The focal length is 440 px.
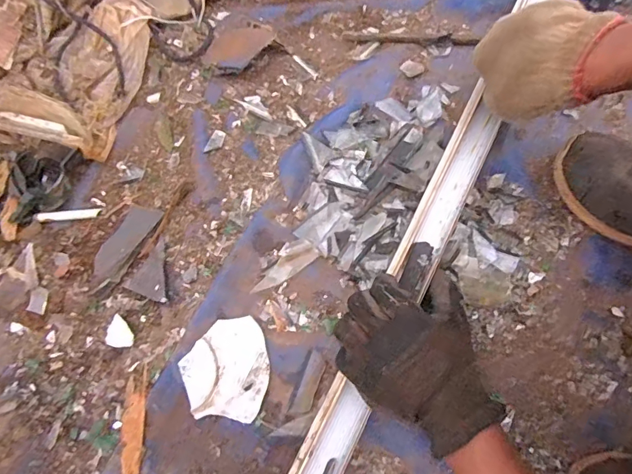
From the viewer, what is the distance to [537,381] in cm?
41.9

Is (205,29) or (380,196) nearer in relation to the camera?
(380,196)

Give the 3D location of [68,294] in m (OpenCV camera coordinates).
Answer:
(-0.259, 0.061, 0.468)

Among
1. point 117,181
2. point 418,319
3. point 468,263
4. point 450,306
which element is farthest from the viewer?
point 117,181

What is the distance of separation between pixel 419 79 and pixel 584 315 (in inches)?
12.45

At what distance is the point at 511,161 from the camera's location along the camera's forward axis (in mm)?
485

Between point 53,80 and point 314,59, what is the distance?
0.31m

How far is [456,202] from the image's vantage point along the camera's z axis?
445 millimetres

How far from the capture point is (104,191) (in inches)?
19.62

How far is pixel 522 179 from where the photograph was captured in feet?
1.58

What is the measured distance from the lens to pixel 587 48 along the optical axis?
336 mm

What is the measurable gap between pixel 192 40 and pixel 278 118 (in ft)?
0.51

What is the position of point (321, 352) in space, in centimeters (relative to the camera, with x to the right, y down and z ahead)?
(0.6, 11.3, 43.1)

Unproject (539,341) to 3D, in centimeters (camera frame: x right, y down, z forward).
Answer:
(22.1, 10.3, 42.9)

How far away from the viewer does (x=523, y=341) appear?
0.43 meters

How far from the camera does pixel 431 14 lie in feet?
1.81

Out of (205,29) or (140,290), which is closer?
(140,290)

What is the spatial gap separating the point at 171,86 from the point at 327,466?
44.3 centimetres

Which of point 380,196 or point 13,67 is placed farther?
point 13,67

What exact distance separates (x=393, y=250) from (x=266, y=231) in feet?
0.44

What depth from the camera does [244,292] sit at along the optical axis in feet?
1.48

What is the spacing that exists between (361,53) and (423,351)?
1.195 ft

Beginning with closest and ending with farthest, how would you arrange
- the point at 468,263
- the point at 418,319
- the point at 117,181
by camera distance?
the point at 418,319
the point at 468,263
the point at 117,181
